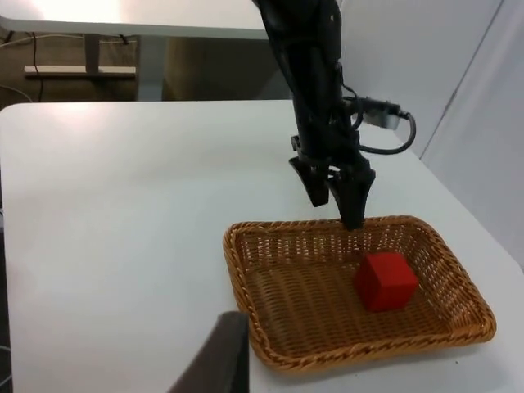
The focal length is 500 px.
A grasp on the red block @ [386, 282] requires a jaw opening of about 7.4 centimeters.
